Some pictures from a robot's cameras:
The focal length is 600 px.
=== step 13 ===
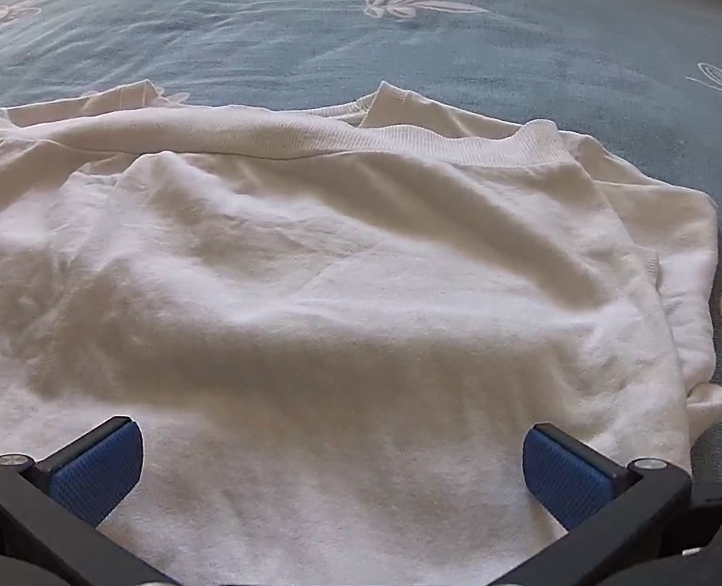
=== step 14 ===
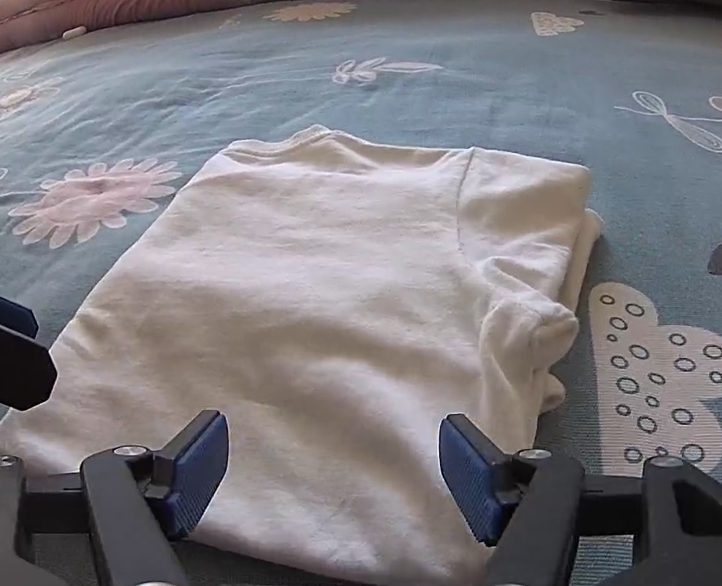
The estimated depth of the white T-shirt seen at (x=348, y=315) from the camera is 9.2 inches.
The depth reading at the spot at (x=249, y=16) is 36.4 inches.
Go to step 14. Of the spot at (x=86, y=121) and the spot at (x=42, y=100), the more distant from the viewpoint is the spot at (x=42, y=100).
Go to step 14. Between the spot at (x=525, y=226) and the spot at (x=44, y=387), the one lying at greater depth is the spot at (x=525, y=226).
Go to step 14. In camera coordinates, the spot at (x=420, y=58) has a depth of 23.2 inches.
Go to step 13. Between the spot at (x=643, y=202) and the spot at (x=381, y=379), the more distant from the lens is the spot at (x=643, y=202).
